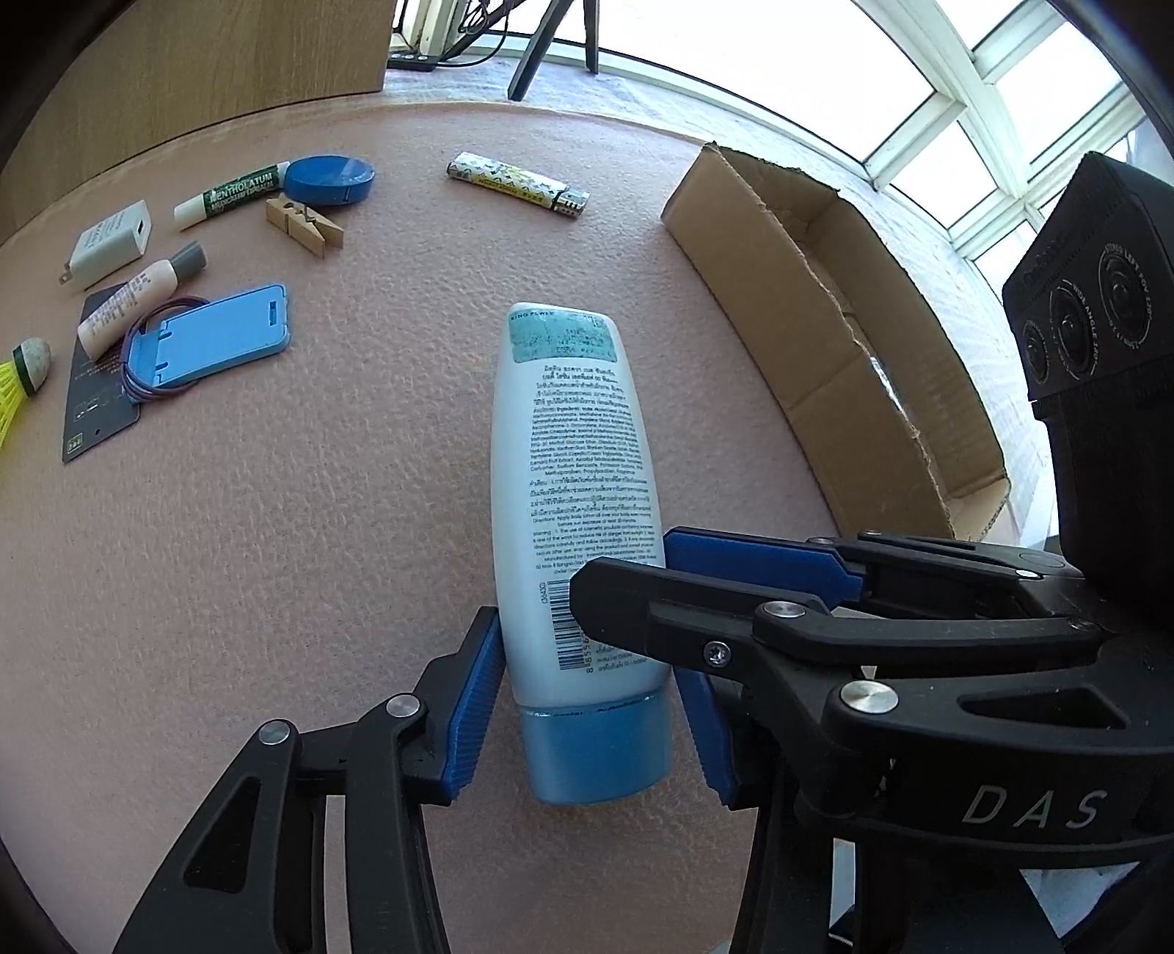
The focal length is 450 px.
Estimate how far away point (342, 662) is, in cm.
13.2
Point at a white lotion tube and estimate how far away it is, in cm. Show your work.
Position in the image: (573, 470)
Edge pixels: (493, 557), (663, 547)
Span in pixels = √((663 − 493)² + (557 − 547)²) = 170 px
True span ≈ 4.5 cm
Depth = focal length × true span / span in pixels = 450 × 4.5 / 170 = 11.9 cm
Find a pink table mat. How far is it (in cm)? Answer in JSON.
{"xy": [294, 551], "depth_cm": 13.7}
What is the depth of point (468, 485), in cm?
17.0
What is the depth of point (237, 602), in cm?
12.3
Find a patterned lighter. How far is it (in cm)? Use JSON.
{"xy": [518, 186], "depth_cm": 22.8}
